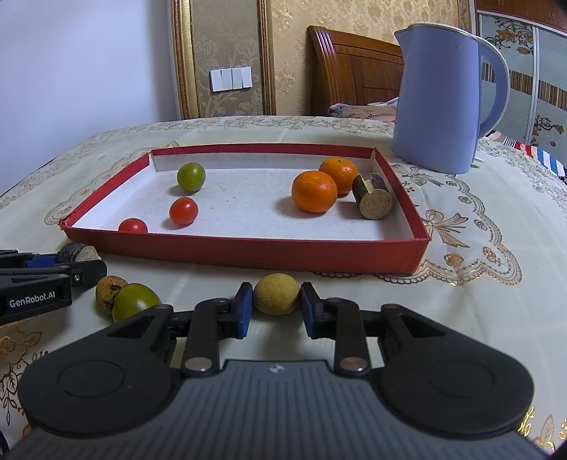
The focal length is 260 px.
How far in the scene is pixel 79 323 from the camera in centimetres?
14.4

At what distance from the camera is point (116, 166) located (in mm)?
410

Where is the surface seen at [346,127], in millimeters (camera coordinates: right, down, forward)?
(151, -211, 532)

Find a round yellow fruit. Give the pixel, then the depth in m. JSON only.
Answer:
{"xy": [276, 292], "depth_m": 0.136}

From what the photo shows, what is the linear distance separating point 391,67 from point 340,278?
1.586 metres

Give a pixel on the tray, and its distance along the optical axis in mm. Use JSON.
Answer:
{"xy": [248, 253], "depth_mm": 180}

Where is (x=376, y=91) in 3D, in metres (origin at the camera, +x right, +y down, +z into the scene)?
(0.551, -0.738, 1.252)

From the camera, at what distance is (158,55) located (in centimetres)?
79.8

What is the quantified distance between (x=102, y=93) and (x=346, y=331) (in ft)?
3.598

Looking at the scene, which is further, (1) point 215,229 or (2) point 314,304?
(1) point 215,229

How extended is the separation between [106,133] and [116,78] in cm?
26.2

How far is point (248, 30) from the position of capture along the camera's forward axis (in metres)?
0.852

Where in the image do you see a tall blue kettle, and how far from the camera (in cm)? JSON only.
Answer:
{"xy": [439, 99], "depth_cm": 29.7}

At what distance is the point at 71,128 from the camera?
2.395ft

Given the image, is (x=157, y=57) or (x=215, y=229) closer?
(x=215, y=229)

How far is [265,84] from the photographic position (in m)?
1.015

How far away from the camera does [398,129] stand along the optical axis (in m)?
0.379

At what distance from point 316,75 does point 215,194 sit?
3.599ft

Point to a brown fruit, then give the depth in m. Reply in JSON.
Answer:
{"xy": [108, 287], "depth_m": 0.150}

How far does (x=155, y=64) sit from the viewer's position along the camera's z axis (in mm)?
813

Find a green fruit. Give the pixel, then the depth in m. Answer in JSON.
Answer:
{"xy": [135, 301], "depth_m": 0.135}

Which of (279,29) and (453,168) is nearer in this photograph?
(453,168)
